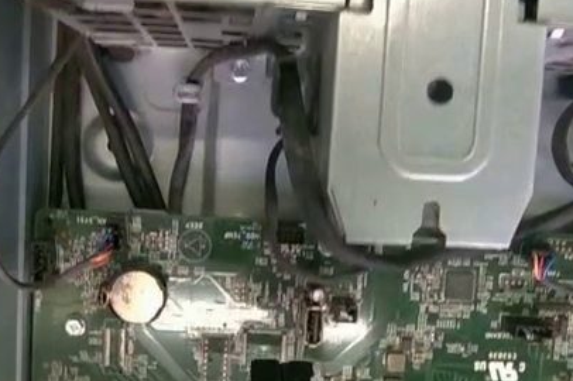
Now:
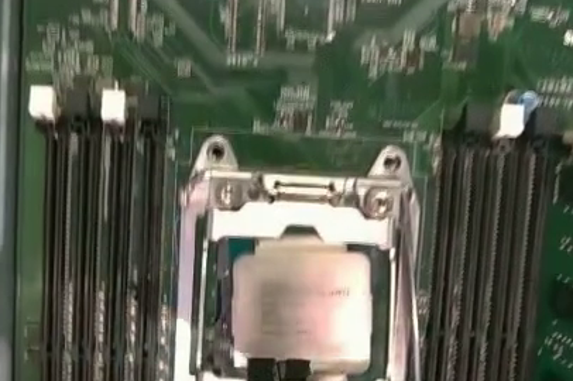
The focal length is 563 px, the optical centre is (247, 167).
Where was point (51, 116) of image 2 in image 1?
out of view
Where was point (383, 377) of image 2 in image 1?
out of view
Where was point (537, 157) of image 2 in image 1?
out of view
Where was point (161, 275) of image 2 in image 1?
out of view
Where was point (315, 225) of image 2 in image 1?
out of view
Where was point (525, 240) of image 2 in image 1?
out of view
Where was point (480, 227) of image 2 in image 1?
out of view
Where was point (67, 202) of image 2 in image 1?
out of view
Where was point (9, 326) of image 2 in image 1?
out of view
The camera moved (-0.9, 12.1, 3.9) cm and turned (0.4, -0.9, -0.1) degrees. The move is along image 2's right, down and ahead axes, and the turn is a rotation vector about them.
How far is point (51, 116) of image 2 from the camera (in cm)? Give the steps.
Match in image 1: out of view, so can't triangulate
Depth ~ 16.1 cm
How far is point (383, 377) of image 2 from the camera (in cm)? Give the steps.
Match in image 1: out of view, so can't triangulate
Depth ~ 18.1 cm
